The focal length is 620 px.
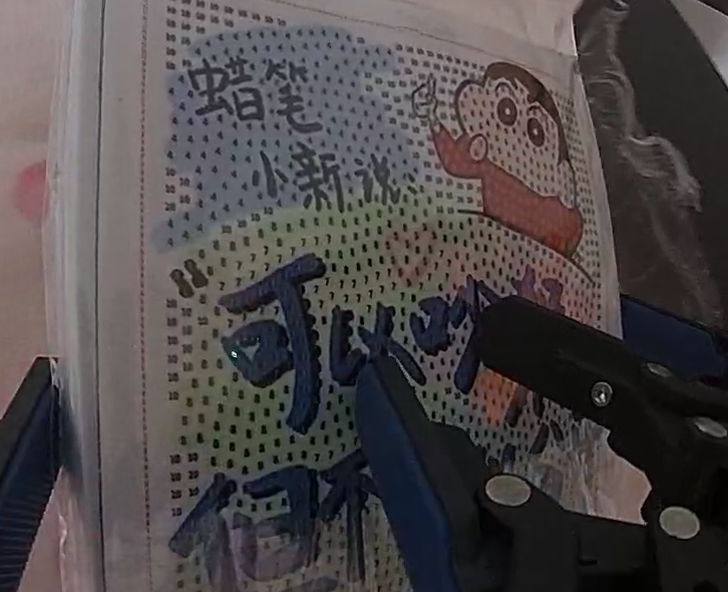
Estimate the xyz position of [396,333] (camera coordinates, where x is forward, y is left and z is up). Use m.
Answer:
(0.135, -0.007, -0.008)

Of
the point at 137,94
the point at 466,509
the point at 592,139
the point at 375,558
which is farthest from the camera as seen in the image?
the point at 592,139

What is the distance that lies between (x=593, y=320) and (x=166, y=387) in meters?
0.131

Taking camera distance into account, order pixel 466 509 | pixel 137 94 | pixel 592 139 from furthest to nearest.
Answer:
pixel 592 139
pixel 137 94
pixel 466 509

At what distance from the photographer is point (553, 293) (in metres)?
0.169

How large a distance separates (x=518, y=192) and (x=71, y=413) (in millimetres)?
124

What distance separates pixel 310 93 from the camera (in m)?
0.127

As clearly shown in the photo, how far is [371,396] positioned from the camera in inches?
4.44

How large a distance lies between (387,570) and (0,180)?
0.560ft

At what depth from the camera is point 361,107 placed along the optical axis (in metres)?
0.135

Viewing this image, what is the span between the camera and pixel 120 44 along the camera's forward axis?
0.101 metres

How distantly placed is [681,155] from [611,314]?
15.1cm

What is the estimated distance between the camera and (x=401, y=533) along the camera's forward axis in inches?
3.60

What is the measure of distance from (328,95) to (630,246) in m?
0.253

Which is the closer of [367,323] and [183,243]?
[183,243]

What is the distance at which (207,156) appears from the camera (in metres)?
0.111

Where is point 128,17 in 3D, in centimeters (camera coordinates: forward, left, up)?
(10.3, 4.3, 5.3)

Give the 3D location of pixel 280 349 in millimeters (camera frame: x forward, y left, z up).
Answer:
(116, 16, -10)

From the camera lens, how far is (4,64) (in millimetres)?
197

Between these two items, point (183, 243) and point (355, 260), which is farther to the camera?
point (355, 260)

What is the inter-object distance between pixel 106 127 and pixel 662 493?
4.62 inches

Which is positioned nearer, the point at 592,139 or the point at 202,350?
the point at 202,350

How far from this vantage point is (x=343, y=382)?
0.124 m
